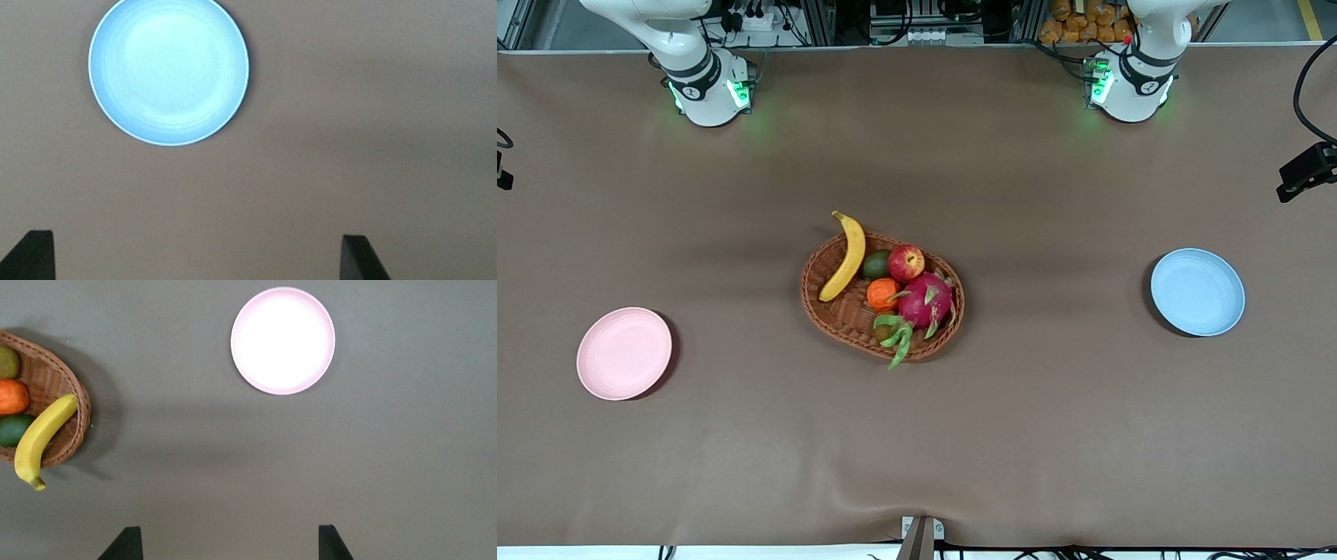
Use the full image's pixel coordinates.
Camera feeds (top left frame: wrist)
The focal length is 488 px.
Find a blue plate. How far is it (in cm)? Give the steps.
Pixel: (167, 66)
Endpoints: (88, 66), (249, 66)
Span in the image = 249 - 88 = 161 px
Real span ≈ 20.1 cm
Distance = focal length × real span / span in the image = 488 × 20.1 / 161 = 60.9 cm
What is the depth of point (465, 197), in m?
0.636
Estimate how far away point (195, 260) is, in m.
0.672
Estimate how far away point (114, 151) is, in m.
0.650
